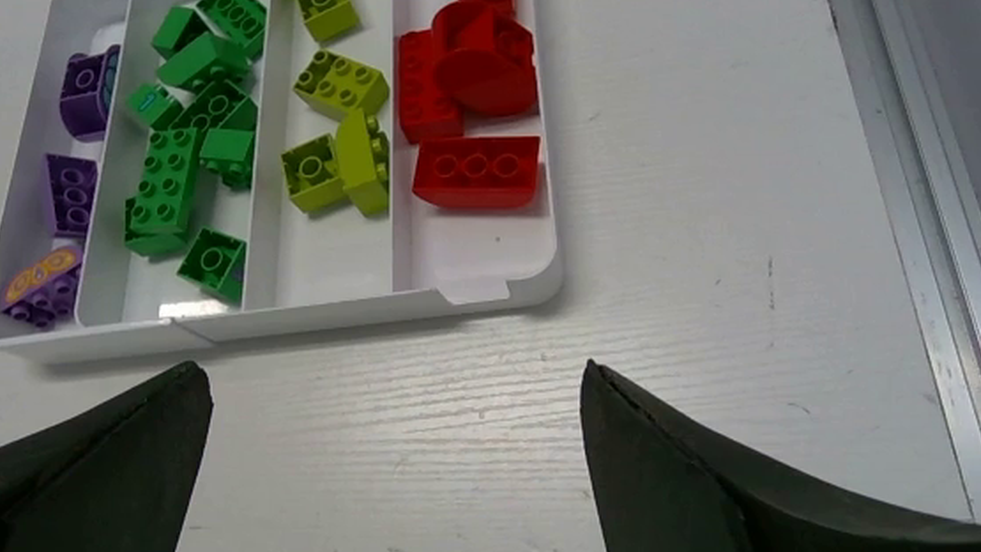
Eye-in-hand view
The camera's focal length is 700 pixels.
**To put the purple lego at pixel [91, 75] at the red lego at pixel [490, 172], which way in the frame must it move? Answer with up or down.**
down

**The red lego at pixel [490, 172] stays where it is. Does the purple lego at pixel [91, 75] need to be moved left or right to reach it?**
right

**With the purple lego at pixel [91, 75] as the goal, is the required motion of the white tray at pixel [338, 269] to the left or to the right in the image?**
left

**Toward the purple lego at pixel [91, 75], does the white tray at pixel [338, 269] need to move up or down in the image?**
up

